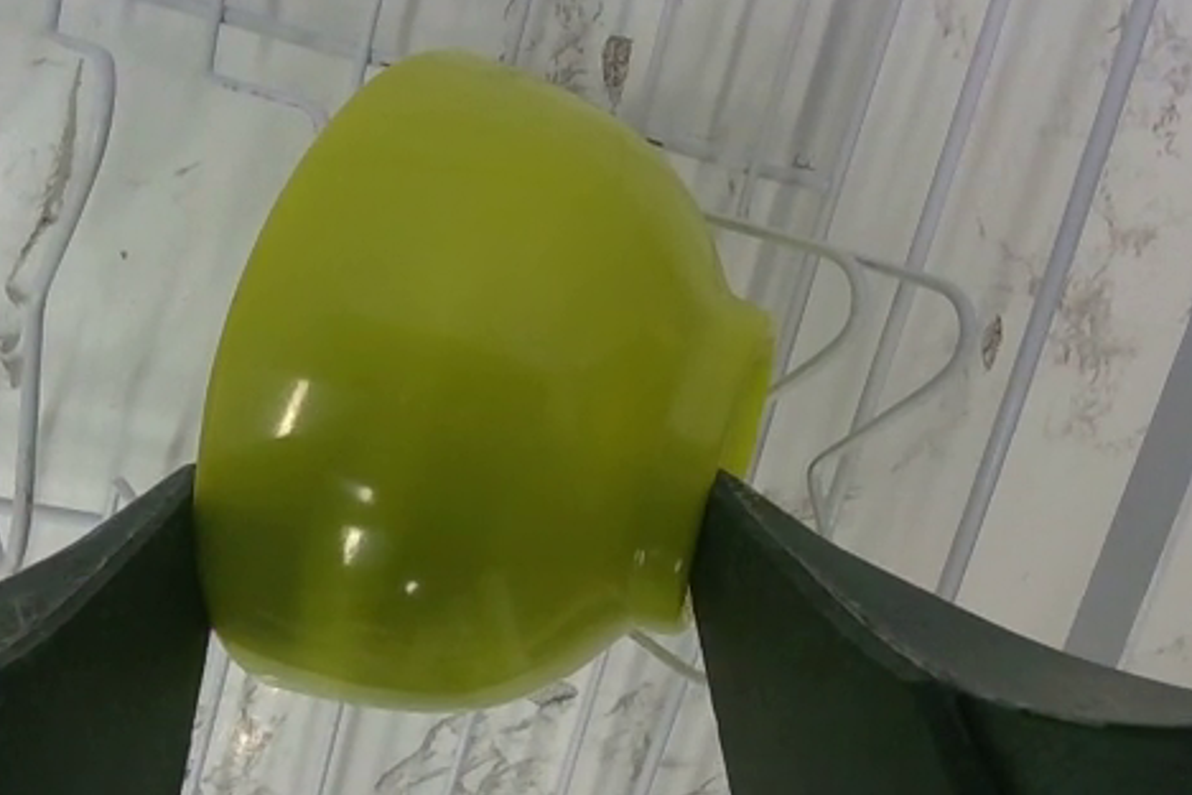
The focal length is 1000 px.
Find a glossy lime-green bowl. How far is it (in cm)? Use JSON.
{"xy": [490, 370], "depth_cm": 12.2}
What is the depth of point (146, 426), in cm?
23.3
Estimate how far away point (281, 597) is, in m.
0.125
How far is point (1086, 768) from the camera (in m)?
0.054
